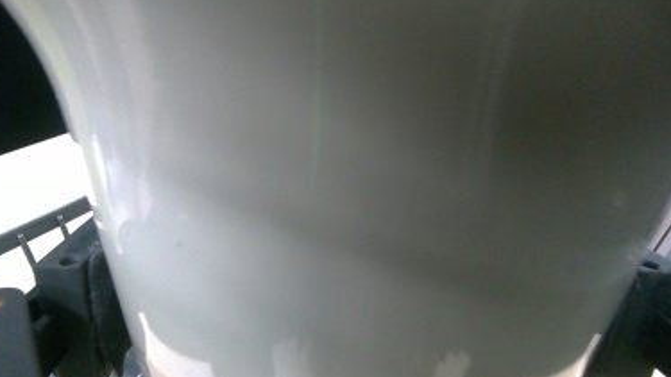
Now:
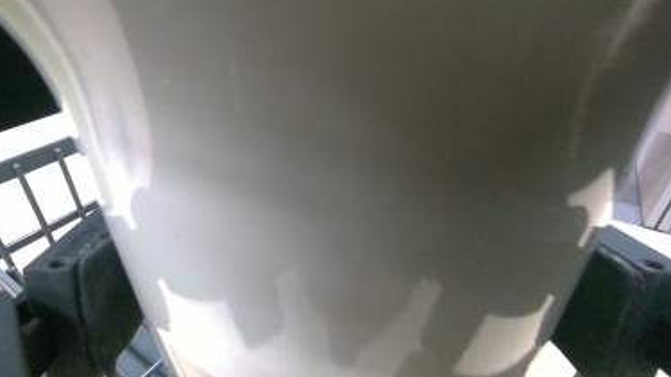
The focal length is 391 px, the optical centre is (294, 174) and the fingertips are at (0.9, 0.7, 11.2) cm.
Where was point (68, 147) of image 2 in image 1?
[71, 213]
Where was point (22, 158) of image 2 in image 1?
[26, 227]
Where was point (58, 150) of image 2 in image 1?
[60, 218]
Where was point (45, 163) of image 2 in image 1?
[47, 230]
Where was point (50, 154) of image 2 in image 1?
[53, 221]
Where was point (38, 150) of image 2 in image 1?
[41, 219]
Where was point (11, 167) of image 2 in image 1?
[15, 237]
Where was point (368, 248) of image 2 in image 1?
out of view
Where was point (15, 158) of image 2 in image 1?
[19, 228]
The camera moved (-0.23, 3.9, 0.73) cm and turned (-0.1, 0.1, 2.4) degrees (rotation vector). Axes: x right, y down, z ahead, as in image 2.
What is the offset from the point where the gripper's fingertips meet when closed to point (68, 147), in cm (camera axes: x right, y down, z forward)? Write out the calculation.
Match in image 1: (71, 213)
Lens distortion: small
Without the rotation = (71, 213) rotated by (0.1, -0.1, -2.4) degrees = (72, 222)
Parallax in y = 222 − 147 = 75 px
Pixels from centre = 222 − 174 = 48 px
Depth = (focal length × move down − pixels from centre × move ahead) / parallax = (391 × 3.9 − 48 × 0.73) / 75 = (1524.9 − 35.04) / 75 = 1489.86 / 75 = 19.9 cm
Right of the camera = (x − centre x) × depth / focal length = (68 − 294) × 19.9 / 391 = -11.5 cm
Down from the camera = (y − centre y) × depth / focal length = (147 − 174) × 19.9 / 391 = -1.4 cm
Offset = (right, down, depth) − fingertips = (-11.5, -1.4, 19.9) − (0.9, 0.7, 11.2) = (-12.4, -2.1, 8.7) cm
If I closed now, would that point be between the fingertips? no
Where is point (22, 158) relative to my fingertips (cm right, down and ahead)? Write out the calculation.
Match in image 1: (26, 227)
Lens distortion: small
Without the rotation = (26, 227) rotated by (0.1, -0.1, -2.4) degrees = (28, 238)
Parallax in y = 238 − 158 = 80 px
Pixels from centre = 238 − 174 = 64 px
Depth = (focal length × move down − pixels from centre × move ahead) / parallax = (391 × 3.9 − 64 × 0.73) / 80 = (1524.9 − 46.72) / 80 = 1478.18 / 80 = 18.5 cm
Right of the camera ≈ -13.1 cm
Down from the camera ≈ -0.8 cm
Offset = (right, down, depth) − fingertips = (-13.1, -0.8, 18.5) − (0.9, 0.7, 11.2) = (-14.0, -1.5, 7.3) cm
If I closed now, would that point be between the fingertips? no
